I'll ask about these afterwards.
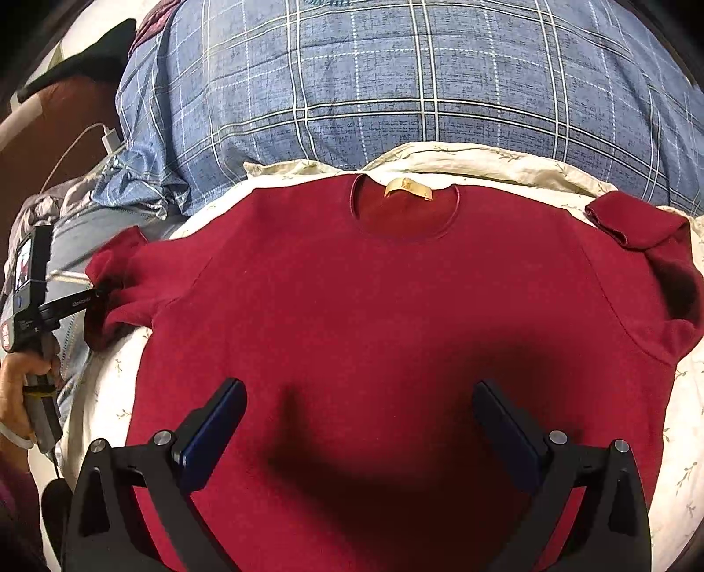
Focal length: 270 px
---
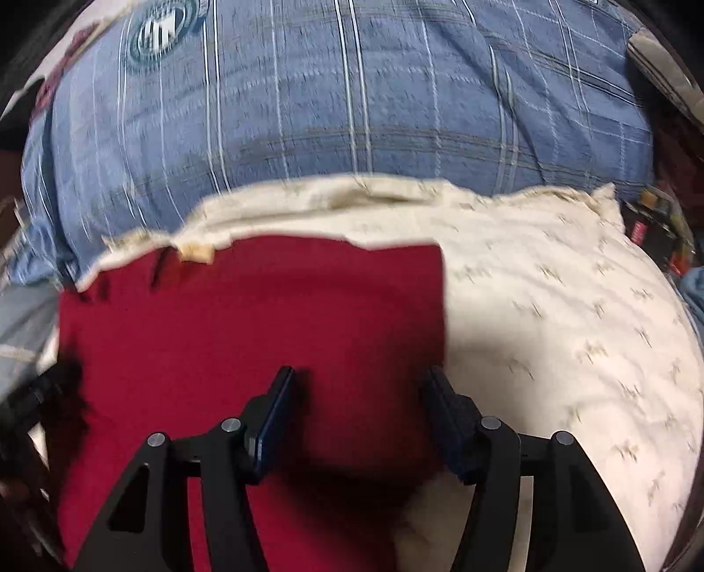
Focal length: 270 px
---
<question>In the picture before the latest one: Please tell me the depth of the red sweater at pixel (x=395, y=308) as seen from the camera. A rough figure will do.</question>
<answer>The camera is 150 mm from the red sweater at pixel (x=395, y=308).</answer>
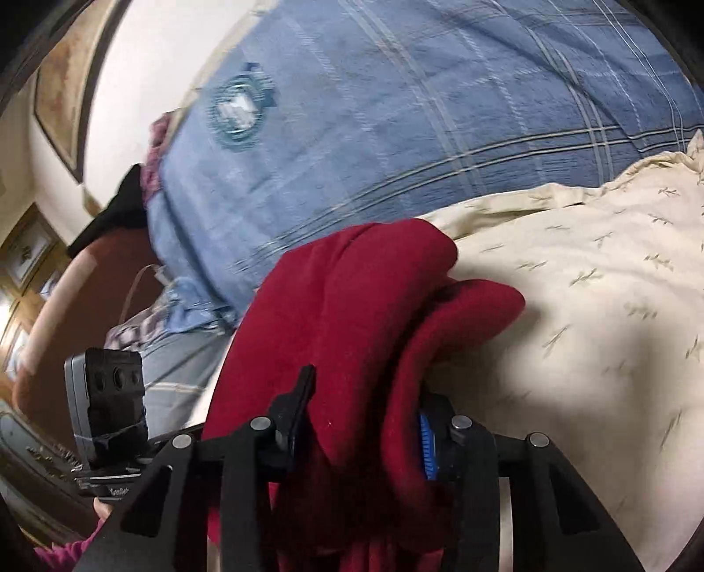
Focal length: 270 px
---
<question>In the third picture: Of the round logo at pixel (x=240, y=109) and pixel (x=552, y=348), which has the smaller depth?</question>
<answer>The closer one is pixel (x=552, y=348).</answer>
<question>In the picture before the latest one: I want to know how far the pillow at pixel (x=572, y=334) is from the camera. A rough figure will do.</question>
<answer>136 mm from the camera.</answer>
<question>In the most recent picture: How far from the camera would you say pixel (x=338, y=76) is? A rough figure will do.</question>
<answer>It's 232 mm away.</answer>
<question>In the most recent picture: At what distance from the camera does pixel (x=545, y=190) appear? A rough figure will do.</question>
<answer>Approximately 200 mm.</answer>
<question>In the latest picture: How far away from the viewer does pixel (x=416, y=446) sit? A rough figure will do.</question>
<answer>Roughly 74 mm.</answer>
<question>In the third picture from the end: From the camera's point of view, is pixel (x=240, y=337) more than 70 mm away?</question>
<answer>Yes.</answer>
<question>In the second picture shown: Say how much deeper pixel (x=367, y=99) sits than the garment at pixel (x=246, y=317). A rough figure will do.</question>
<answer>Estimated 56 mm.</answer>
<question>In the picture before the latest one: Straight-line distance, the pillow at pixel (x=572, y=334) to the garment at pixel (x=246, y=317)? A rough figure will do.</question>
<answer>Just about 210 mm.</answer>
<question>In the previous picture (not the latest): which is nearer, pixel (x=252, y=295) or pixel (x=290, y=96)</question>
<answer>Pixel (x=252, y=295), by the look of it.</answer>
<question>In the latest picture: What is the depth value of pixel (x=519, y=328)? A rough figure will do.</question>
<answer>156 mm, roughly.</answer>
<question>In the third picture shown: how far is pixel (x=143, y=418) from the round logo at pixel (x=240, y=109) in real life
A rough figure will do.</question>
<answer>Close to 413 mm.</answer>
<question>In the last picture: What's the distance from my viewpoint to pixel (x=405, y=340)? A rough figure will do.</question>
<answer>Maybe 99 mm.</answer>
